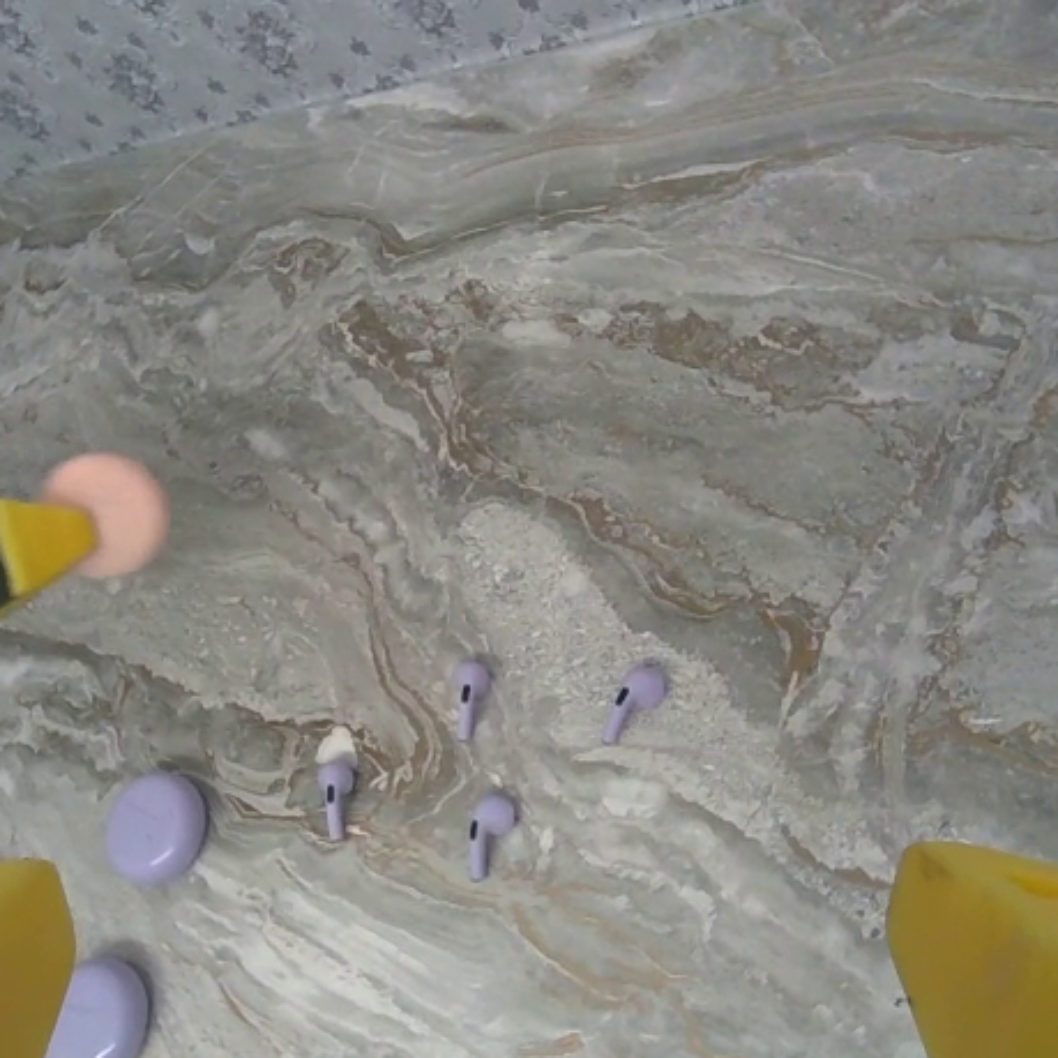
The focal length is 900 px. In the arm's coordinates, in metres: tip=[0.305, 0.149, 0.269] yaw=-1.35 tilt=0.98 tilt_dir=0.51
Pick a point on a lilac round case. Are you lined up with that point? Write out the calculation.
Lilac round case: at (155, 824)
Spot straight below the gripper: (773, 973)
Error right in the image ≈ -0.251 m
Error up in the image ≈ 0.068 m
Image right, in the arm's axes = (cos(yaw), sin(yaw)) = (cos(-1.35), sin(-1.35)) = (0.219, -0.976)
Image up, in the arm's axes = (-sin(yaw), cos(yaw)) = (0.976, 0.219)
Move = error right * image right + error up * image up = -0.251 * (0.219, -0.976) + 0.068 * (0.976, 0.219) = (0.011, 0.260) m
Goal = tip + move = (0.305, 0.149) + (0.011, 0.260) = (0.316, 0.409) m
Length of the move = sqrt(0.011^2 + 0.260^2) = 0.260 m
Lined up (within 0.02 m)? 0.260 >= 0.02, so no
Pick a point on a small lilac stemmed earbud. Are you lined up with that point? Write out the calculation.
Small lilac stemmed earbud: at (641, 690)
Spot straight below the gripper: (773, 973)
Error right in the image ≈ -0.031 m
Error up in the image ≈ 0.100 m
Image right, in the arm's axes = (cos(yaw), sin(yaw)) = (cos(-1.35), sin(-1.35)) = (0.219, -0.976)
Image up, in the arm's axes = (-sin(yaw), cos(yaw)) = (0.976, 0.219)
Move = error right * image right + error up * image up = -0.031 * (0.219, -0.976) + 0.100 * (0.976, 0.219) = (0.091, 0.052) m
Goal = tip + move = (0.305, 0.149) + (0.091, 0.052) = (0.396, 0.201) m
Length of the move = sqrt(0.091^2 + 0.052^2) = 0.105 m
Lined up (within 0.02 m)? 0.105 >= 0.02, so no
